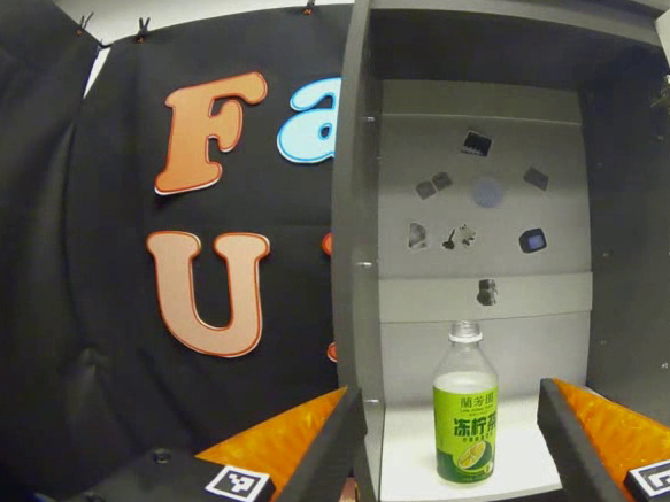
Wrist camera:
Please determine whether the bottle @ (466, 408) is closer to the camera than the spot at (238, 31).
yes
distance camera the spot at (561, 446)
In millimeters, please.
Maybe 95 mm.
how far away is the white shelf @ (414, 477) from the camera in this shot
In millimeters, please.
I'd estimate 323 mm.
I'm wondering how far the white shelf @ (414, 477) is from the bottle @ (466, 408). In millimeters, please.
Looks like 133 mm.
